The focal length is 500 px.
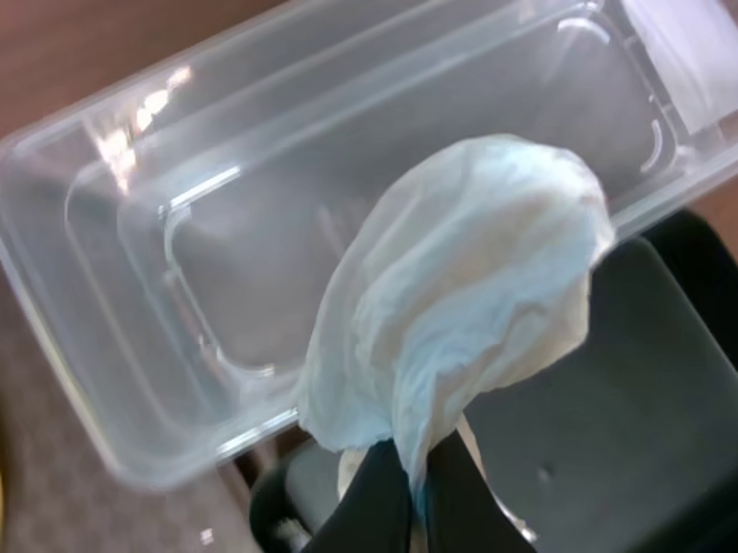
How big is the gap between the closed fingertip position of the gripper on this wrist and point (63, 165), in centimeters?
17.3

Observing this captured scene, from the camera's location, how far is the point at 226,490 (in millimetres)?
270

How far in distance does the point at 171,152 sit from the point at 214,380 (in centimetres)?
12.1

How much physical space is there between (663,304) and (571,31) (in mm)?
169

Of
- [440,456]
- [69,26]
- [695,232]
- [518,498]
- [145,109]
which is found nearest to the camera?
[440,456]

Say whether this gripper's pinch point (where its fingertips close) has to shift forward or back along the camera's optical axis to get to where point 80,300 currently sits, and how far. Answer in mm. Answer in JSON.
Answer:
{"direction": "forward", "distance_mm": 97}

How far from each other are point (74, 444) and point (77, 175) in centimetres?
15.2

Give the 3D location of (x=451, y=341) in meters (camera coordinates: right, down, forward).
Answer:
(0.014, 0.011, 0.082)

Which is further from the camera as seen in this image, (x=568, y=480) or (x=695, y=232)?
(x=568, y=480)

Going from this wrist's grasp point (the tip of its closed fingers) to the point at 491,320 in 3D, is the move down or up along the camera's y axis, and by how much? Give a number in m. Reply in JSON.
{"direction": "up", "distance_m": 0.027}

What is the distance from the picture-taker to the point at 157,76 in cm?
18.6

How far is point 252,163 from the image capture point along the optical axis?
281 mm

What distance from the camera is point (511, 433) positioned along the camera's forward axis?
0.885ft

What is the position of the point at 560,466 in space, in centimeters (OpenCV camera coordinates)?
(10.6, 10.5, 26.8)

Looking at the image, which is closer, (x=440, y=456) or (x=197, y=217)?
(x=440, y=456)

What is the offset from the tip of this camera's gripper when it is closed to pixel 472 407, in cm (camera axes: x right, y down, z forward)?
(5.0, 3.8, 17.7)

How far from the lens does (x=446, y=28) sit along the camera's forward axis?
0.938 ft

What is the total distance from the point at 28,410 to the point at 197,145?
0.546 ft

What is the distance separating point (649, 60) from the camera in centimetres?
27.6

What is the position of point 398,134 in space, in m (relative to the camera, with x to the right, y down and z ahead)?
(0.017, -0.081, 0.282)

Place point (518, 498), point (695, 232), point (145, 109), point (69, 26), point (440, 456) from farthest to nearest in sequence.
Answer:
point (69, 26)
point (518, 498)
point (695, 232)
point (145, 109)
point (440, 456)

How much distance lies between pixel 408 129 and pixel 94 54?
0.183 m

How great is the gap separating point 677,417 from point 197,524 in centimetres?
27.0

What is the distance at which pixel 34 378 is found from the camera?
27.7cm

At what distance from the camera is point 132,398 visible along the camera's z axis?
0.621 ft

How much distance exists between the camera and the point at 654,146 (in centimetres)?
28.0
